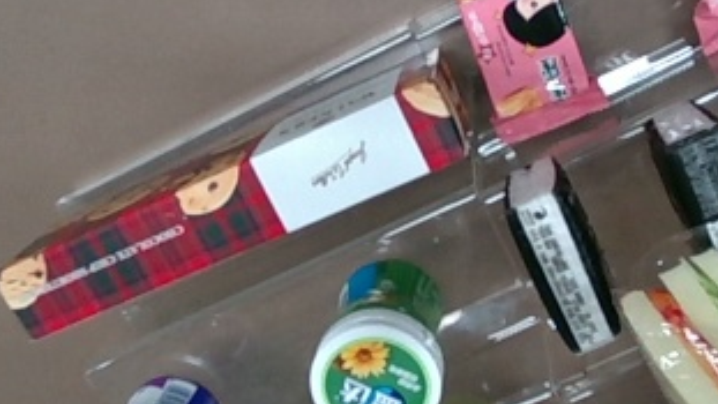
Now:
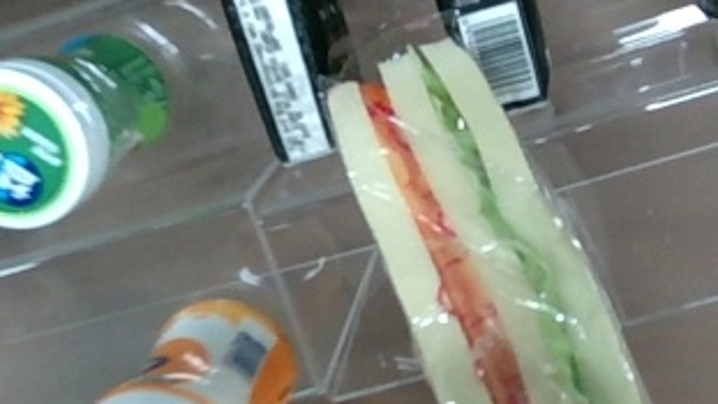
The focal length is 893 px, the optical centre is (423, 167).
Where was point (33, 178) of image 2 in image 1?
[398, 403]
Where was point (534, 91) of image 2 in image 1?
out of view
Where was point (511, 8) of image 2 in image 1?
out of view
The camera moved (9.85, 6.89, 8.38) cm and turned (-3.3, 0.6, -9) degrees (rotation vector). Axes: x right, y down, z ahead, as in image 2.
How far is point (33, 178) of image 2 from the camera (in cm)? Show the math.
Match in image 1: (398, 403)
Lens distortion: small
Corrected for the turn = (398, 403) rotated by (3.3, -0.6, 9) degrees = (357, 342)
Parallax in x = 357 - 33 = 324 px
Pixels from centre = 357 - 423 = -66 px
Depth = (focal length * move right - pixels from centre * move ahead) / parallax = (893 * 9.85 - (-66) * 8.38) / 324 = (8796.05 - (-553.08)) / 324 = 9349.13 / 324 = 28.9 cm
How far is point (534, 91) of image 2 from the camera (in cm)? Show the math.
Match in image 1: out of view, so can't triangulate
Depth ≈ 29.4 cm
